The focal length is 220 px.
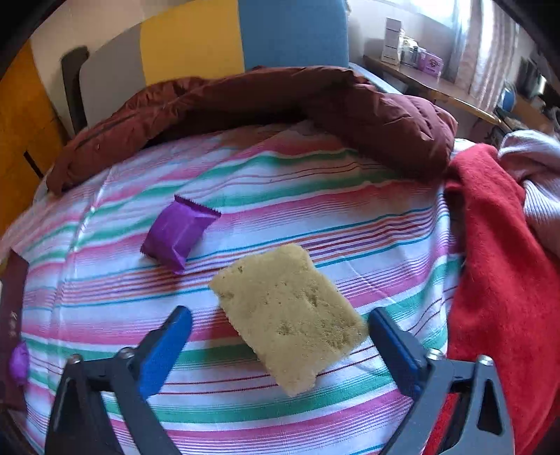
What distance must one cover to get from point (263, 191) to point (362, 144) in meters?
0.128

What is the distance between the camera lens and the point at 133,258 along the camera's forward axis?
0.173 meters

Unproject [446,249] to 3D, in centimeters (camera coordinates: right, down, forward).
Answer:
(14.4, 0.4, 14.5)

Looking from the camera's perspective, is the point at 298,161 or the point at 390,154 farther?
the point at 298,161

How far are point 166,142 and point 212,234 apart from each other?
210mm

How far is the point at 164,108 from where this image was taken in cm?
23.9

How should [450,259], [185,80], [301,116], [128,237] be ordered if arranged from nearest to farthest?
1. [450,259]
2. [128,237]
3. [301,116]
4. [185,80]

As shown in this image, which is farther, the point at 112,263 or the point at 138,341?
the point at 112,263

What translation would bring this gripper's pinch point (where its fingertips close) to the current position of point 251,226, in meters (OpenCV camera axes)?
(-0.025, -0.052, 0.058)

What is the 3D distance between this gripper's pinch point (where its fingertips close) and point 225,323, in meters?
0.048

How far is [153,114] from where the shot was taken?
241mm

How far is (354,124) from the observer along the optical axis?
0.199 metres

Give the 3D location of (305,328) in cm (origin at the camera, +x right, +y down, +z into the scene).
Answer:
(1.3, 4.2, 10.2)

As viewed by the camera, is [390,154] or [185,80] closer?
[390,154]

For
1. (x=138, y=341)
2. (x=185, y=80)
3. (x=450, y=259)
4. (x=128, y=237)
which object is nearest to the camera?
(x=138, y=341)

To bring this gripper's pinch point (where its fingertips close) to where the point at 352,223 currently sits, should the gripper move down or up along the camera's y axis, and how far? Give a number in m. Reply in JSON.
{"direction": "up", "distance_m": 0.056}

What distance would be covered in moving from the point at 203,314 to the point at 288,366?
8.3 cm

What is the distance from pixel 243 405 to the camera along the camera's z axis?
0.114m

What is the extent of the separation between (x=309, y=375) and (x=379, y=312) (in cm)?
4.7

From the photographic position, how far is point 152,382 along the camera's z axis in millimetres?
62

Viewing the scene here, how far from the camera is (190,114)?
250mm

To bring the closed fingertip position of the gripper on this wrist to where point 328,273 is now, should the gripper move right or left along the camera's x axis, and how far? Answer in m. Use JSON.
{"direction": "right", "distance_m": 0.037}

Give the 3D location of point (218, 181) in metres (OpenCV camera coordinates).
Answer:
(-0.063, -0.067, 0.214)

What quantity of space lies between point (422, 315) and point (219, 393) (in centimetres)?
15.5

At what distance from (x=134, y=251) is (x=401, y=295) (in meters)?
0.244

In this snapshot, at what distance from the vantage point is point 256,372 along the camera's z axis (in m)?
0.126

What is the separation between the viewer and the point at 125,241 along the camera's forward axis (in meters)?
0.184
